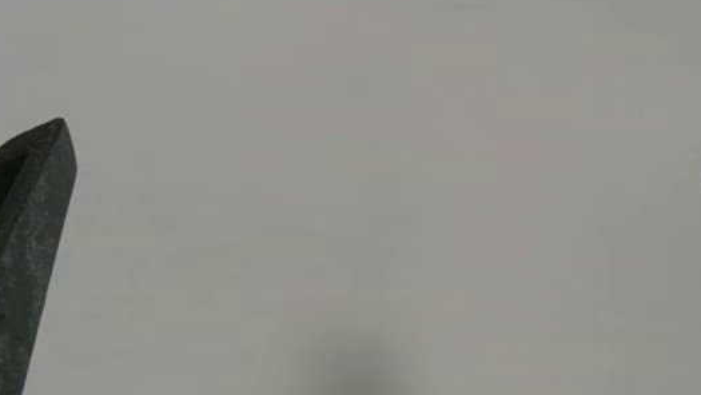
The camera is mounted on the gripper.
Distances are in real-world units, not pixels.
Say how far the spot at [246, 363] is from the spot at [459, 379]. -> About 50 millimeters
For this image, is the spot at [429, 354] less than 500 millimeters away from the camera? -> Yes
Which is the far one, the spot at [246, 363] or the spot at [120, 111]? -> The spot at [120, 111]
